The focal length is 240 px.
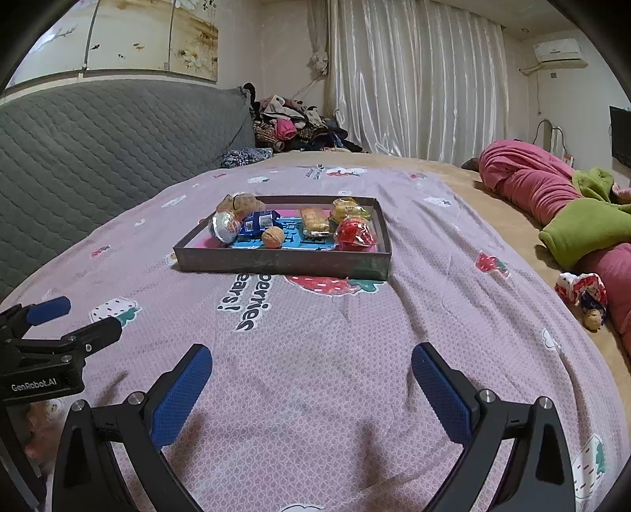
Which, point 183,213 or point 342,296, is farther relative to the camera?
point 183,213

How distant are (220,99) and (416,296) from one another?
1611 mm

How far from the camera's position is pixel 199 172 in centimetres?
102.5

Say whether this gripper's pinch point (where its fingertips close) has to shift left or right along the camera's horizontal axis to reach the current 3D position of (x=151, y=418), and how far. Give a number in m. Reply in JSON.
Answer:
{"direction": "left", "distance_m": 0.052}

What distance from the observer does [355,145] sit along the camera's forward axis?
6.531 feet

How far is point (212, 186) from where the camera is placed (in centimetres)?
69.3

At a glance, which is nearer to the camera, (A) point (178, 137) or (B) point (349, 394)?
(B) point (349, 394)

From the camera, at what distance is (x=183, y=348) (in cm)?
18.9

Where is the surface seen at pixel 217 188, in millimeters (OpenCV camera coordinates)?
(-288, -263, 658)

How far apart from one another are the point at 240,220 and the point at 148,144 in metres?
0.722

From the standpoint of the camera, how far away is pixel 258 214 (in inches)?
15.98

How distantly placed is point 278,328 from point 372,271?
136 mm

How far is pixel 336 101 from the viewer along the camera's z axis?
6.697ft

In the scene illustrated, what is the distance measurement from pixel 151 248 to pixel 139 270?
0.245 feet

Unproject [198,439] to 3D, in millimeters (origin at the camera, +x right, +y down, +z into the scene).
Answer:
(-73, 105, 116)

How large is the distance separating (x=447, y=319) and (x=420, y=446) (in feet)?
0.425

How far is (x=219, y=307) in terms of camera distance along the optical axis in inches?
9.62

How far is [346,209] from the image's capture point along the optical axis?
335mm

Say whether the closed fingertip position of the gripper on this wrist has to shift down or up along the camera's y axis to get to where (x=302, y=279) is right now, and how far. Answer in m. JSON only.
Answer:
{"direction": "up", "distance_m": 0.032}

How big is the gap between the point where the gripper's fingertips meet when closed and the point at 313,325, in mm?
82

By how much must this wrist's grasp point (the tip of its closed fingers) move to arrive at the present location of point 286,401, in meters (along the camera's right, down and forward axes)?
(-0.019, 0.048, 0.017)

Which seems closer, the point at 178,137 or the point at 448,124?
the point at 178,137

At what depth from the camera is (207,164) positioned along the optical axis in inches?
42.44

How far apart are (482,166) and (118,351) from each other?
112.8 cm

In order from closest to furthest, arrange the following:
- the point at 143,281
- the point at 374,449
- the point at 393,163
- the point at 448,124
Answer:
the point at 374,449 → the point at 143,281 → the point at 393,163 → the point at 448,124

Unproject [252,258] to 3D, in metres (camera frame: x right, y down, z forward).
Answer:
(-0.075, -0.022, 0.298)

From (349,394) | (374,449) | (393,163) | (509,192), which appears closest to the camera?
(374,449)
